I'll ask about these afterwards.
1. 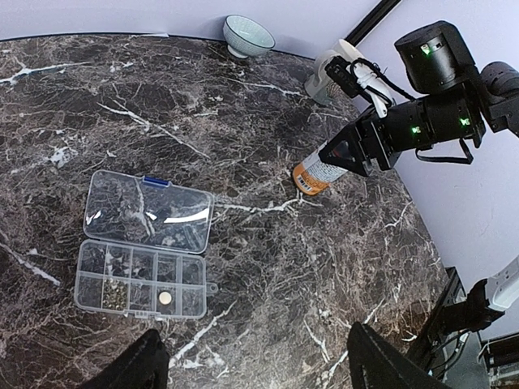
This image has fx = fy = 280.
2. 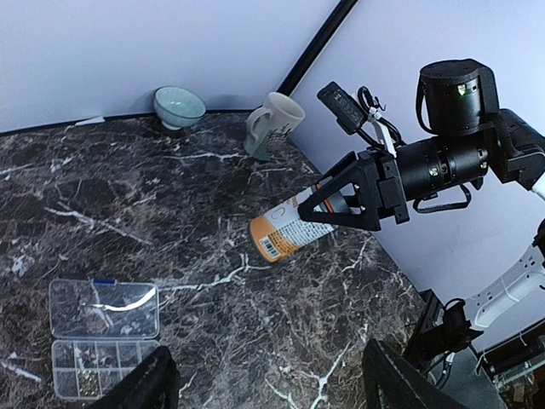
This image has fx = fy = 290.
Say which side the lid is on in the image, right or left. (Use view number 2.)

left

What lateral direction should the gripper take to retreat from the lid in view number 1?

right

